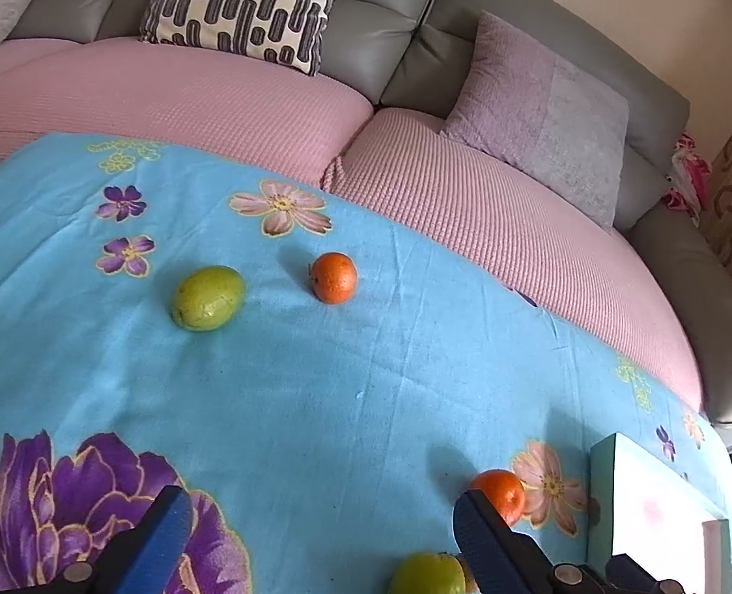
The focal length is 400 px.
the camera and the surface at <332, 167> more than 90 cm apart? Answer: Nope.
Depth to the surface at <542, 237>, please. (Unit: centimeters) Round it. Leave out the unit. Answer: 53
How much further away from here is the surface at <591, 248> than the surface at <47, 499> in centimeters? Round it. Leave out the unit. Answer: 48
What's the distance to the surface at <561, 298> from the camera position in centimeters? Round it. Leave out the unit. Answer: 47
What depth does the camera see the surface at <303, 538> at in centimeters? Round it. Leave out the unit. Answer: 17
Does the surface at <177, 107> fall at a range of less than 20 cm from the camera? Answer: Nope.
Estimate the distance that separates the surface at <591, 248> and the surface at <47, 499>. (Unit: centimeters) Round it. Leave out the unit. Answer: 74
